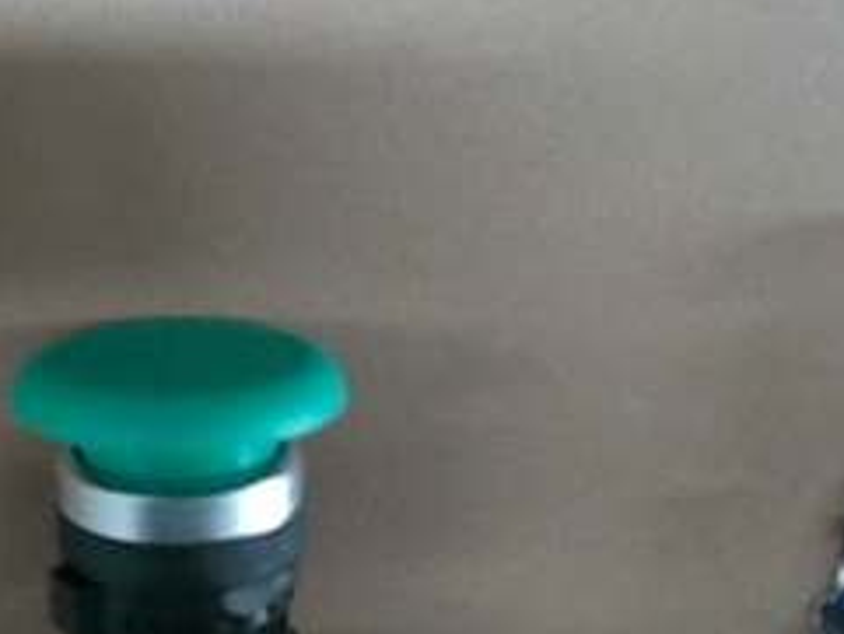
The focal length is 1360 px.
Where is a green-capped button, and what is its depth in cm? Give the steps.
Pixel: (176, 408)
Edge pixels: (15, 408), (341, 408)
Span in pixels = 341 - 15 = 326 px
Actual span: about 3.8 cm
Depth = focal length * actual span / span in pixels = 1360 * 3.8 / 326 = 15.9 cm
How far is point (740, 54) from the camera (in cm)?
17.5
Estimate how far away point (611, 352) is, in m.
0.18
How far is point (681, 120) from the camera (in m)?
0.18
